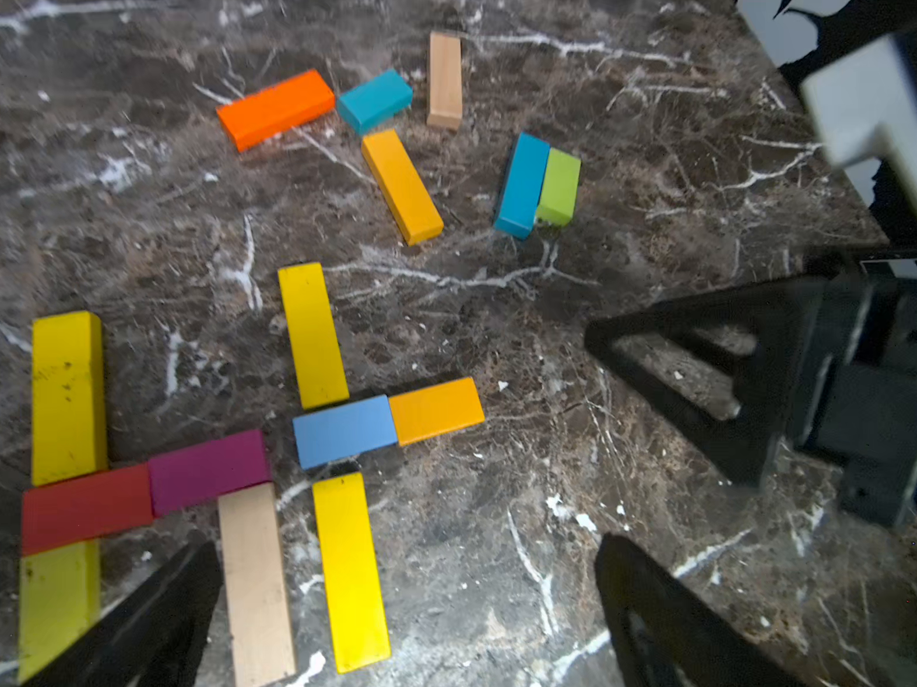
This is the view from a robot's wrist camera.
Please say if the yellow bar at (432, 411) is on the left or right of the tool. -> right
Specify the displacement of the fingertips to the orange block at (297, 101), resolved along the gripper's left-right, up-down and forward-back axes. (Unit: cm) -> 8.4 cm left, 10.1 cm up, 29.7 cm forward
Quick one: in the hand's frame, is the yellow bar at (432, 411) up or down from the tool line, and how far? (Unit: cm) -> 7.0 cm down
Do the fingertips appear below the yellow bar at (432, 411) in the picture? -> yes
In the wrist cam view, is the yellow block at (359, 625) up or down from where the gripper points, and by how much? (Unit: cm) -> 14.0 cm down
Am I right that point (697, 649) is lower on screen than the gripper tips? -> yes
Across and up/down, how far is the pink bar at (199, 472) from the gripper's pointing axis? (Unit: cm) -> 11.4 cm left, 7.8 cm down
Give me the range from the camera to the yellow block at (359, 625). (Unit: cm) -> ~21.2 cm
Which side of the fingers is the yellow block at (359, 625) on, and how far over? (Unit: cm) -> 2.3 cm left
